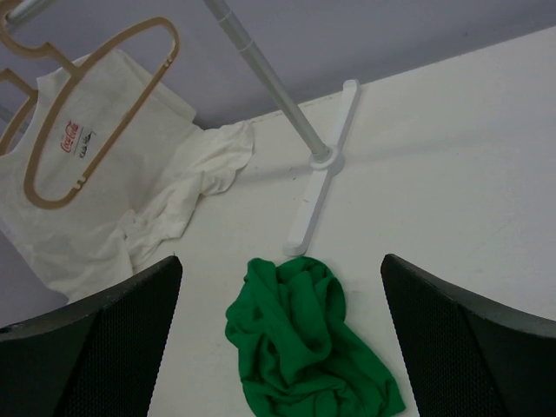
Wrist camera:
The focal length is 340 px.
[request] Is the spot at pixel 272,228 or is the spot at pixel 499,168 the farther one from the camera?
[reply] The spot at pixel 272,228.
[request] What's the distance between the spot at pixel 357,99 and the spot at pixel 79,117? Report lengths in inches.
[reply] 21.6 inches.
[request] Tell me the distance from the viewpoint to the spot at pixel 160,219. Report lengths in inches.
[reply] 29.4 inches.
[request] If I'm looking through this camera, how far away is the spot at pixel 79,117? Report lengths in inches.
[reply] 26.5 inches.
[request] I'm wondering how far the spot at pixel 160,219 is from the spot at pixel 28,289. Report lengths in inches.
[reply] 13.9 inches.
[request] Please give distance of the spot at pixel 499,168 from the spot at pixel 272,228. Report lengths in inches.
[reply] 13.9 inches.
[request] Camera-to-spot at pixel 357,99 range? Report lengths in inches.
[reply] 25.6 inches.
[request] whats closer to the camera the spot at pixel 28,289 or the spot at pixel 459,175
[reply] The spot at pixel 459,175.
